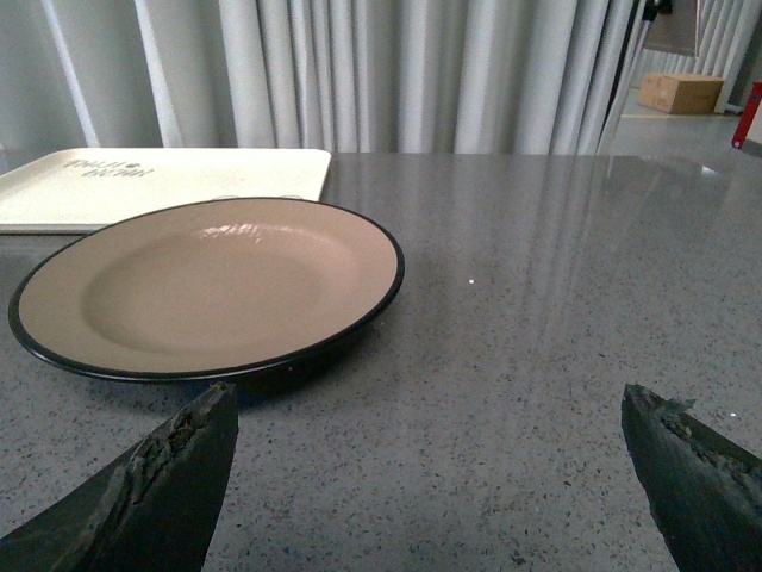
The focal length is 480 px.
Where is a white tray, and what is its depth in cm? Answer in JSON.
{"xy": [75, 190], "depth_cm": 55.7}
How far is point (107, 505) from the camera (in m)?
0.064
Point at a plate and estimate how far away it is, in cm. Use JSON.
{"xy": [216, 291], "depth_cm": 32.0}
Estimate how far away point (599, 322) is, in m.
0.329
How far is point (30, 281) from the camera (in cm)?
26.4
